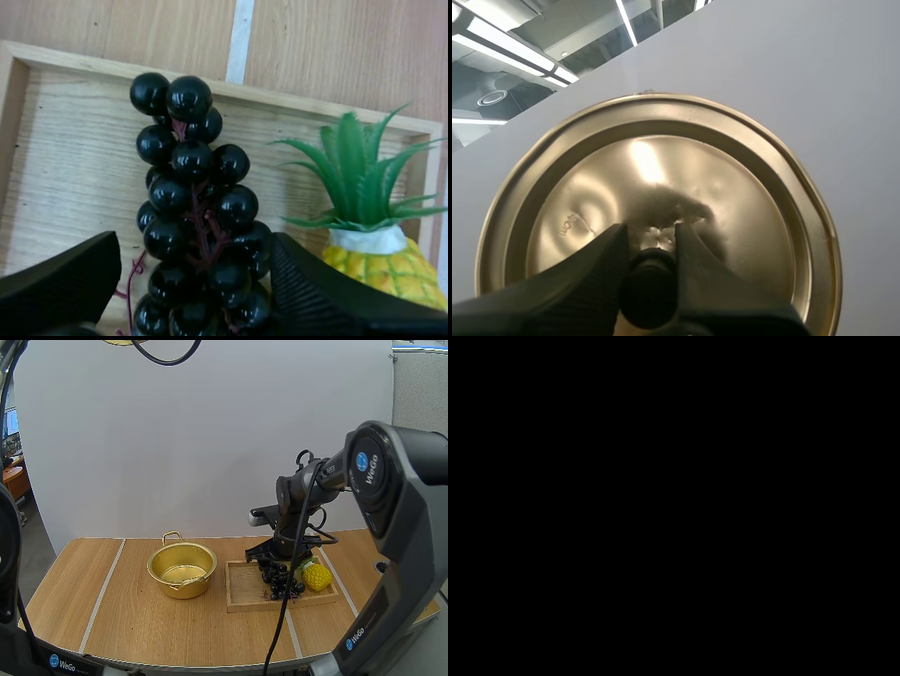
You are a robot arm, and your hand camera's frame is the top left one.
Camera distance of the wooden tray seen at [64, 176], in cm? Approximately 16.1 centimetres
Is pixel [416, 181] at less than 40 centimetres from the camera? Yes
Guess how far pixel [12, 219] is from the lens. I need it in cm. Approximately 15.8 centimetres
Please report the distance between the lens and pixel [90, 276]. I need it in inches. Approximately 3.7 inches
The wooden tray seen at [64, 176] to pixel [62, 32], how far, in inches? Approximately 3.6 inches
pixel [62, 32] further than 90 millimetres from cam Yes
